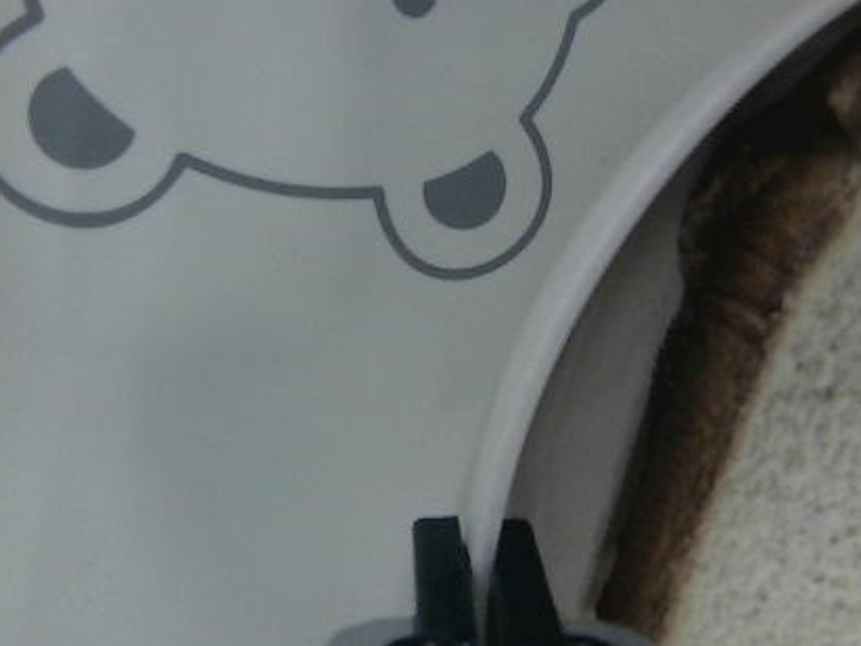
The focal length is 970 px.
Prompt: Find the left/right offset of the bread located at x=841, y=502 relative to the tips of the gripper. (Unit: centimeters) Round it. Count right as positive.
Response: 7

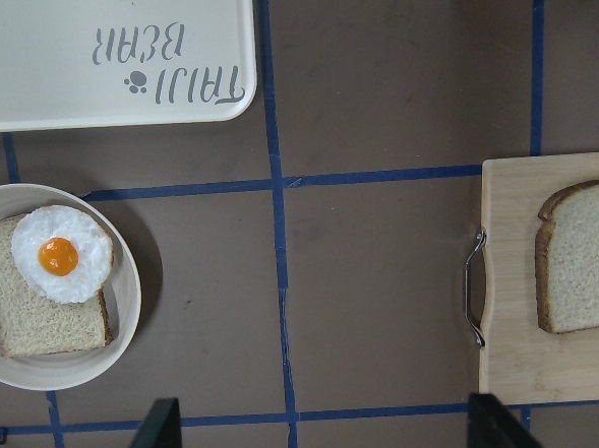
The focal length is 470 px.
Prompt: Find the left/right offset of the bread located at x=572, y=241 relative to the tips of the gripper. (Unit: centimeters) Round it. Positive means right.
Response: 24

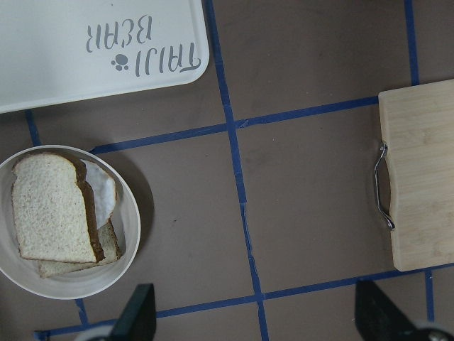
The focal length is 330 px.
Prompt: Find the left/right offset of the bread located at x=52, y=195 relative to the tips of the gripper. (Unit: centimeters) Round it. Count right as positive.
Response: -22

